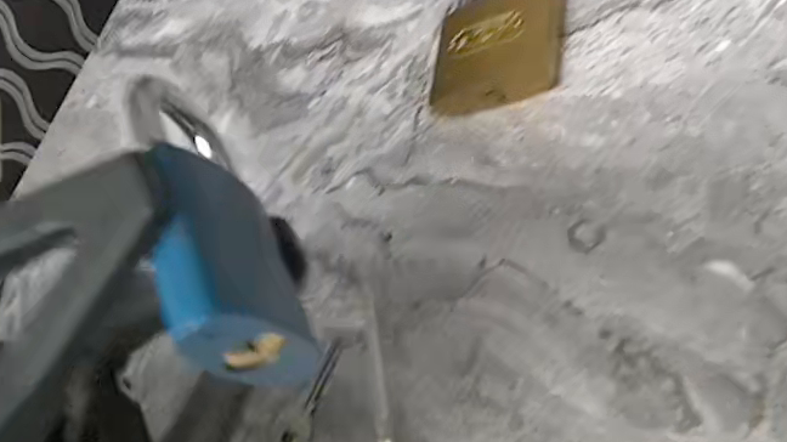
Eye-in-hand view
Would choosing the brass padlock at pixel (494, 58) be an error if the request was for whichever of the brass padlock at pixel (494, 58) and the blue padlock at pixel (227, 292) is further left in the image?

yes

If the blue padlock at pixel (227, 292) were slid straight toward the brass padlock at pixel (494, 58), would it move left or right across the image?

right

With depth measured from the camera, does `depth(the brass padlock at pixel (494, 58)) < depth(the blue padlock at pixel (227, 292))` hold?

no

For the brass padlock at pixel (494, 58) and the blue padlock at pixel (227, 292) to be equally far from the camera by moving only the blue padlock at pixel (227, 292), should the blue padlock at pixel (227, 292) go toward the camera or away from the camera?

away from the camera

